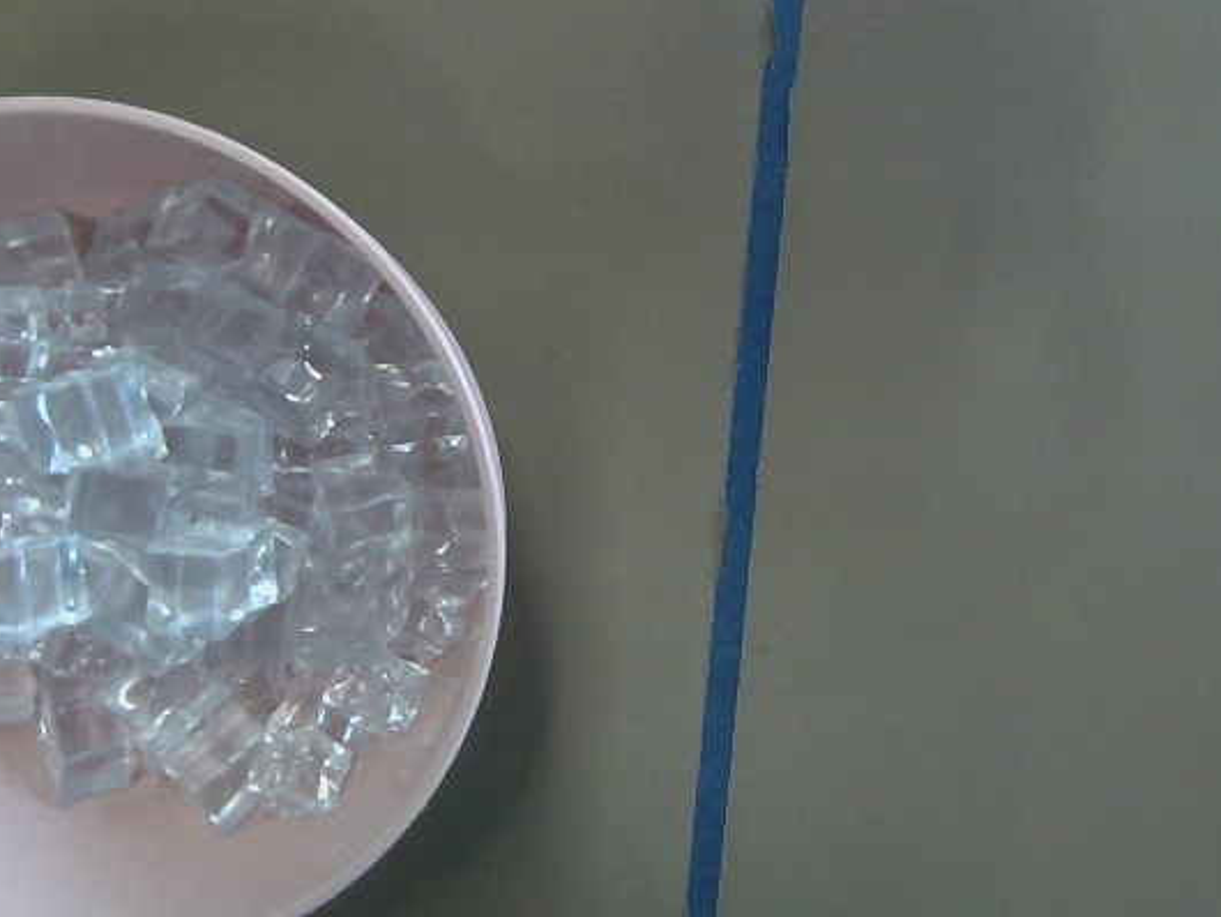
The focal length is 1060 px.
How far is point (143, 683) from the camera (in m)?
0.291
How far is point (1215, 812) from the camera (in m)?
0.335
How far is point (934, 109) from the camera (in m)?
0.321
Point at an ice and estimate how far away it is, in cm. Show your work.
Pixel: (17, 249)
Edge pixels: (13, 218), (26, 282)
Size in pixels = sqrt((26 - 13)**2 + (282 - 218)**2) = 65 px
Real size ~ 1.7 cm
Depth = focal length * real size / size in pixels = 1060 * 1.7 / 65 = 27.7 cm
